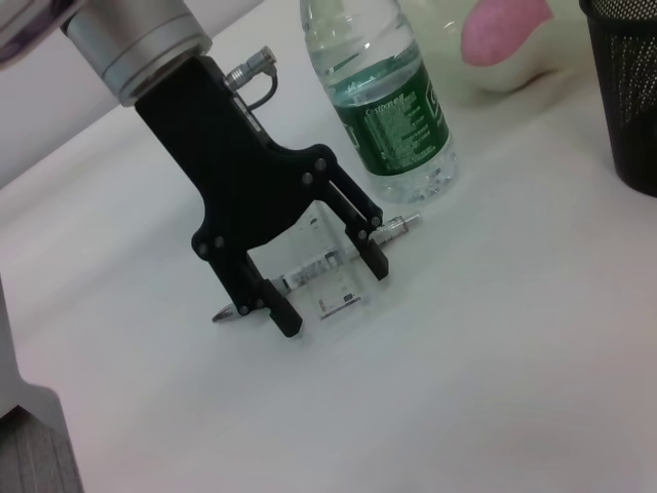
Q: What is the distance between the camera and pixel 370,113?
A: approx. 357 mm
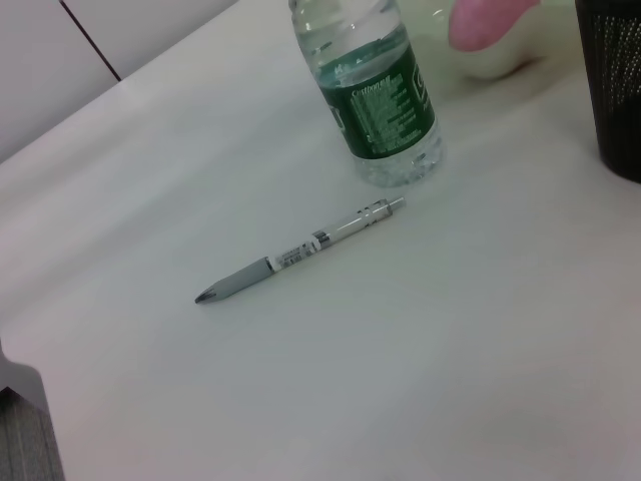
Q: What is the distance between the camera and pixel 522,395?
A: approx. 262 mm
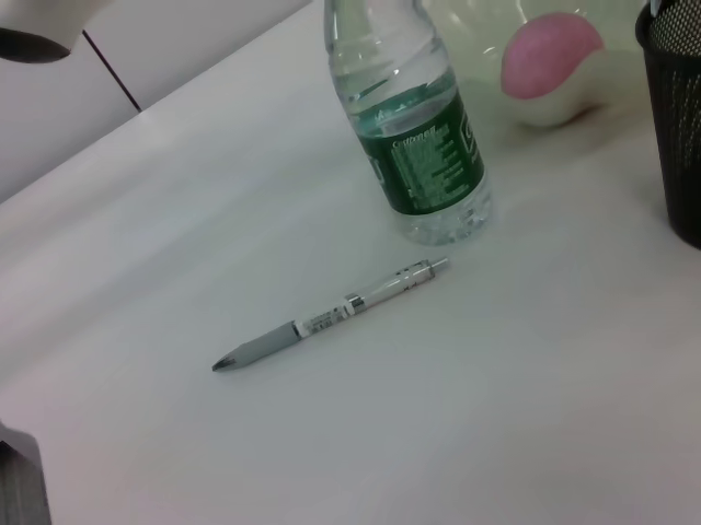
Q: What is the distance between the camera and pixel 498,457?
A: approx. 277 mm
